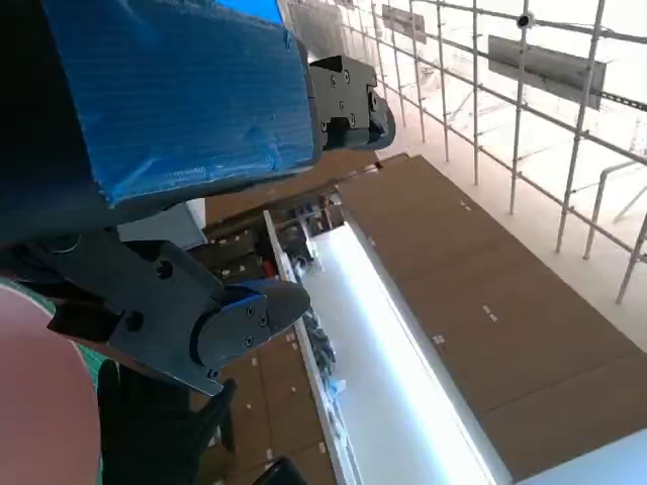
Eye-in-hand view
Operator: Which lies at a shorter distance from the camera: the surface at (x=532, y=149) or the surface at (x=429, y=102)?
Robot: the surface at (x=532, y=149)
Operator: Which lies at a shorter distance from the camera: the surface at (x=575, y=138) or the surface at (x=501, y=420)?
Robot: the surface at (x=501, y=420)
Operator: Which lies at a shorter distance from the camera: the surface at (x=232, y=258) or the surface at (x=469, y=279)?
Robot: the surface at (x=469, y=279)
